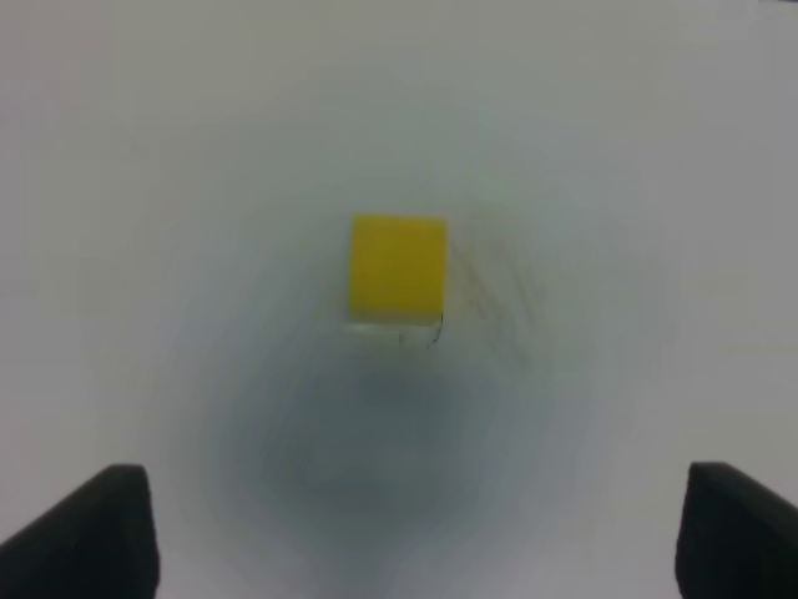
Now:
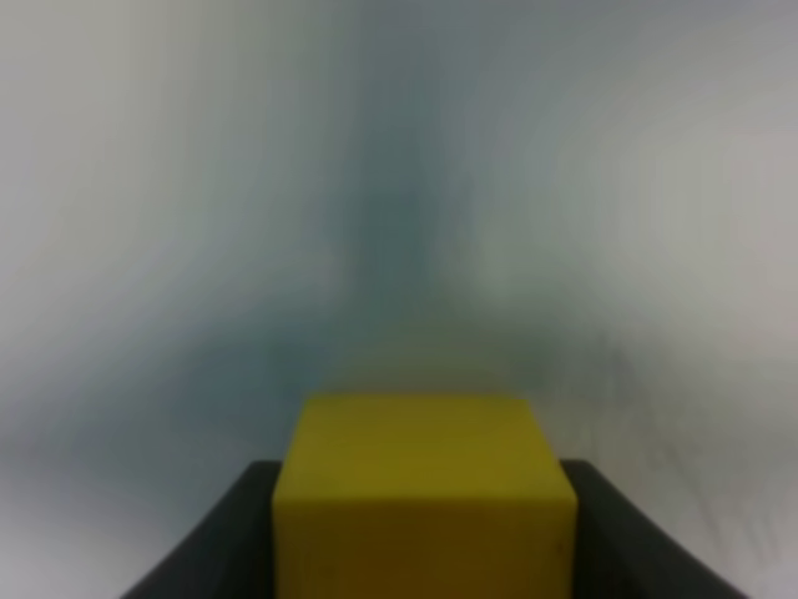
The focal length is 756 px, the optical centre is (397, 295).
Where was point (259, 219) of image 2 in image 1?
[355, 134]
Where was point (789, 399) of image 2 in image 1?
[565, 223]
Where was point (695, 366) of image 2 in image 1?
[525, 206]
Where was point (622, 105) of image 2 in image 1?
[496, 105]
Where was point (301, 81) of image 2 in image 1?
[376, 87]
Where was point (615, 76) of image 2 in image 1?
[493, 95]
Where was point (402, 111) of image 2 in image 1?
[413, 100]
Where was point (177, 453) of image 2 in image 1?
[309, 226]
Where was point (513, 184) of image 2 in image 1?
[454, 130]
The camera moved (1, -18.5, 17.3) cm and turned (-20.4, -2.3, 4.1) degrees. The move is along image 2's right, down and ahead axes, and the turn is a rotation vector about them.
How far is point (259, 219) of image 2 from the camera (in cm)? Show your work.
Same point in image 1: (355, 134)
Lens distortion: small
Corrected for the turn = (355, 134) rotated by (20.4, 2.3, -4.1) degrees = (358, -181)
Shift in y = -181 - 219 = -400 px
Pixels from centre = -181 - 295 = -476 px
Depth = (focal length * move down - pixels from centre * move ahead) / shift = (756 * (-18.5) - (-476) * 17.3) / (-400) = (-13986 - (-8234.8)) / (-400) = -5751.2 / (-400) = 14.4 cm
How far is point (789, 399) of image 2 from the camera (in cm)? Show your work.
Same point in image 1: (565, 223)
Lens distortion: small
Corrected for the turn = (565, 223) rotated by (20.4, 2.3, -4.1) degrees = (601, -89)
Shift in y = -89 - 399 = -488 px
Pixels from centre = -89 - 295 = -384 px
Depth = (focal length * move down - pixels from centre * move ahead) / shift = (756 * (-18.5) - (-384) * 17.3) / (-488) = (-13986 - (-6643.2)) / (-488) = -7342.8 / (-488) = 15.0 cm
